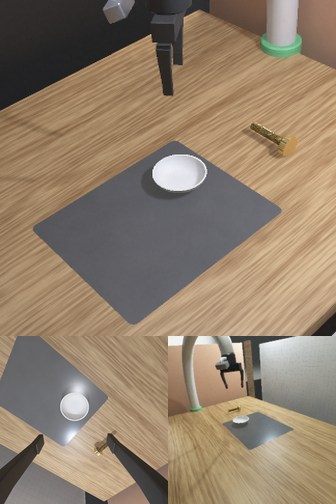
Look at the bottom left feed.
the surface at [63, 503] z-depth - 20.5 inches
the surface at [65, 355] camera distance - 10.0 inches
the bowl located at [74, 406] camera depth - 12.1 inches
